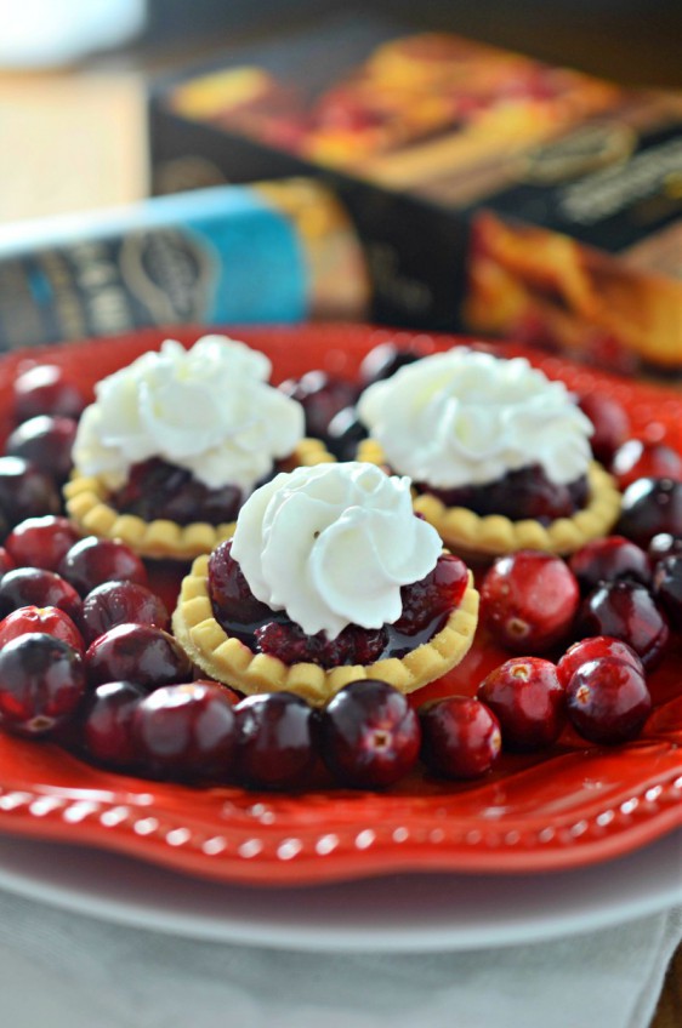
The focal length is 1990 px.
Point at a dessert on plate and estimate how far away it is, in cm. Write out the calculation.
Position in the image: (328, 590)
Opposite edges: (177, 605), (471, 576)
Size in pixels = sqrt((471 - 177)**2 + (605 - 576)**2) = 295 px
True size ~ 5.0 cm
Distance = focal length * true size / size in pixels = 1990 * 5.0 / 295 = 33.7 cm
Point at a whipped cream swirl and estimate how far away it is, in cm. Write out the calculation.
Position in the image: (475, 420)
Opposite edges: (358, 407), (591, 432)
Size in pixels = sqrt((591 - 358)**2 + (432 - 407)**2) = 234 px
True size ~ 4.5 cm
Distance = focal length * true size / size in pixels = 1990 * 4.5 / 234 = 38.3 cm
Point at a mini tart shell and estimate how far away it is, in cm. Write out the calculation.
Position in the image: (301, 674)
Opposite edges: (177, 640), (461, 660)
Size in pixels = sqrt((461 - 177)**2 + (660 - 640)**2) = 285 px
True size ~ 4.9 cm
Distance = focal length * true size / size in pixels = 1990 * 4.9 / 285 = 34.2 cm
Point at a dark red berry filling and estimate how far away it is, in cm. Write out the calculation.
Position in the image: (352, 638)
Opposite edges: (214, 614), (447, 616)
Size in pixels = sqrt((447 - 214)**2 + (616 - 614)**2) = 233 px
True size ~ 4.0 cm
Distance = focal length * true size / size in pixels = 1990 * 4.0 / 233 = 34.2 cm
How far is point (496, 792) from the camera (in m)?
0.32
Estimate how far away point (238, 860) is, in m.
0.29
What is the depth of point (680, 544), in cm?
37.0
